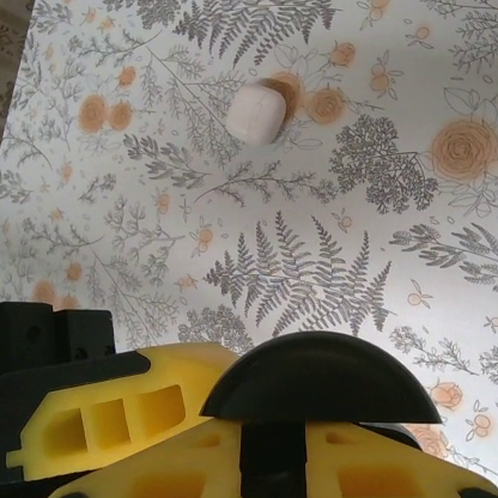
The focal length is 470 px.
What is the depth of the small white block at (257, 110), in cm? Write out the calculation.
Physical size ~ 4.4 cm
Opposite edges: (243, 142), (268, 88)
Size in pixels = sqrt((268 - 243)**2 + (142 - 88)**2) = 60 px
Depth = focal length * physical size / size in pixels = 470 * 4.4 / 60 = 34.5 cm
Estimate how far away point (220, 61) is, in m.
0.404
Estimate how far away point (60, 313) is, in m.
0.158
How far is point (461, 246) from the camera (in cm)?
30.6
